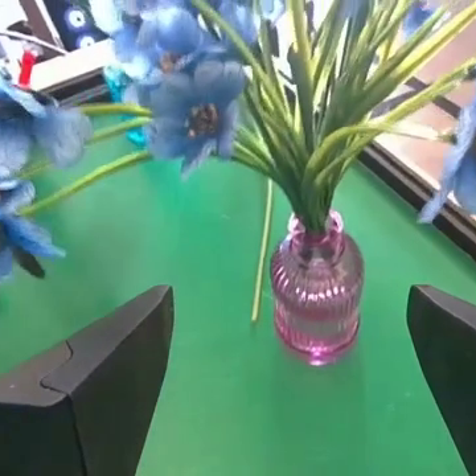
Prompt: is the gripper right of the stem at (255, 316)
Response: Yes

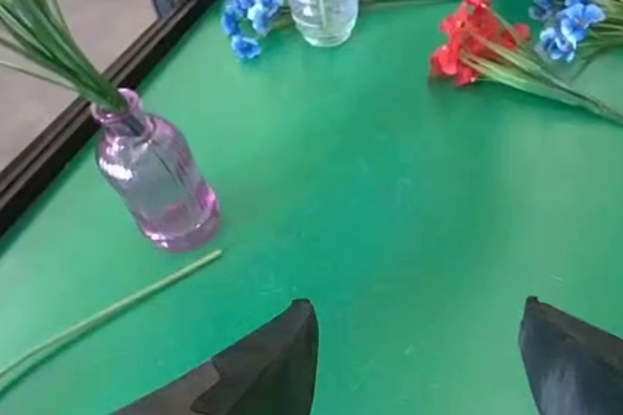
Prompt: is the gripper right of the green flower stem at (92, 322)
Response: Yes

